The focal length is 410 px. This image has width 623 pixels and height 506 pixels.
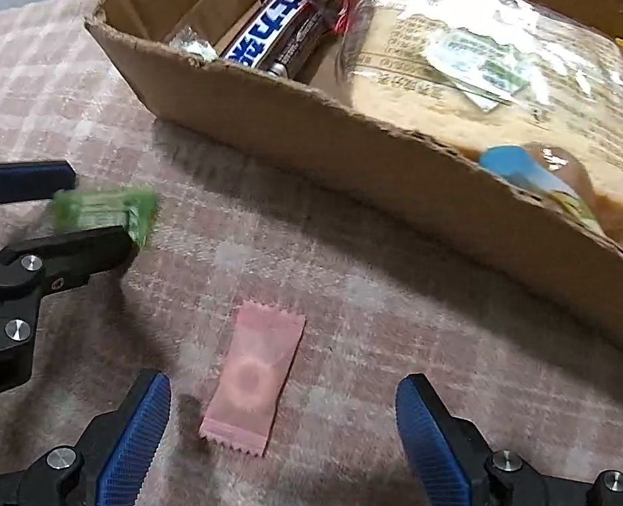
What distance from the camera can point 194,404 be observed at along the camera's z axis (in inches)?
5.07

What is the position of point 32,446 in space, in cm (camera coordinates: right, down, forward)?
(-11.3, 7.9, 12.5)

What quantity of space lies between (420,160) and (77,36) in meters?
0.23

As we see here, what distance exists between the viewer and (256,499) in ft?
0.38

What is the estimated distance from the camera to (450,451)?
0.256 ft

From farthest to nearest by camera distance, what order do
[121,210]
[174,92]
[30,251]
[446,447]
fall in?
1. [121,210]
2. [174,92]
3. [30,251]
4. [446,447]

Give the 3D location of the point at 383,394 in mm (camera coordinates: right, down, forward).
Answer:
(24, 45, 125)

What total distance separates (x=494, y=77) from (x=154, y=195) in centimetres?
13.2

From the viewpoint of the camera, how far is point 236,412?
0.12 m

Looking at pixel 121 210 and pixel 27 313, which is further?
pixel 121 210

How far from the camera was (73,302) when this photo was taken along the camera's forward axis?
144mm

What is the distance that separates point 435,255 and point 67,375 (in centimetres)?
14.6

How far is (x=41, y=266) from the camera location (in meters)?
0.10

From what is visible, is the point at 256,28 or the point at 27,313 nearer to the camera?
the point at 27,313

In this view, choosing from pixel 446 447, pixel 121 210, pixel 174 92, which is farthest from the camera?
pixel 121 210

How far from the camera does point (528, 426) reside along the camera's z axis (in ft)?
0.38

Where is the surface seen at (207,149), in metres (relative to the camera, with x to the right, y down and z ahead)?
(-0.041, -0.042, 0.158)

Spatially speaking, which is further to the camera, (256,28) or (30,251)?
(256,28)

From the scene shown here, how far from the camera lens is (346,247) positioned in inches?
5.54

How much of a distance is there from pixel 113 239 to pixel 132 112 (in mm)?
71

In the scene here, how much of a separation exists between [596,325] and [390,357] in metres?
0.07

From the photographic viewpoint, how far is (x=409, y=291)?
0.440 ft

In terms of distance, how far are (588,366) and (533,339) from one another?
2.6 cm
